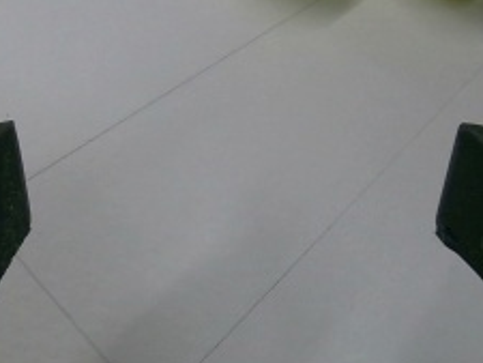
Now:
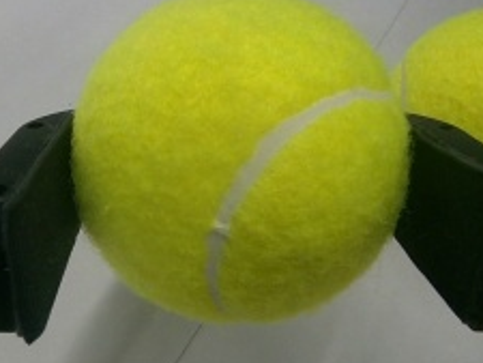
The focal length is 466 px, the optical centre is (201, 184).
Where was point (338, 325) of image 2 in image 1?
[375, 31]
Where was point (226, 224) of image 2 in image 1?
out of view
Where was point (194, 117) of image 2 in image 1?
out of view
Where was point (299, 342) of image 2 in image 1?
[350, 32]
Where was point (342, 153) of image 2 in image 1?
out of view
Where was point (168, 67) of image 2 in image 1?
out of view
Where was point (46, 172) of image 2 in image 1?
out of view
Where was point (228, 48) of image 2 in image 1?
out of view
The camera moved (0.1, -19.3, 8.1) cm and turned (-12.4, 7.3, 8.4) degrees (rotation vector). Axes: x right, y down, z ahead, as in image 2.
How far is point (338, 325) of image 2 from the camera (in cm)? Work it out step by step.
Same point in image 1: (375, 31)
Lens distortion: small
Corrected for the turn = (375, 31) rotated by (12.4, -7.3, -8.4) degrees = (292, -105)
Disparity in y = -105 - 325 = -430 px
Pixels from centre = -105 - 184 = -289 px
Depth = (focal length * move down - pixels from centre * move ahead) / disparity = (466 * (-19.3) - (-289) * 8.1) / (-430) = (-8993.8 - (-2340.9)) / (-430) = -6652.9 / (-430) = 15.5 cm
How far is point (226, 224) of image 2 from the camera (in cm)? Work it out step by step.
Same point in image 1: out of view, so can't triangulate
Estimated depth ~ 7.9 cm
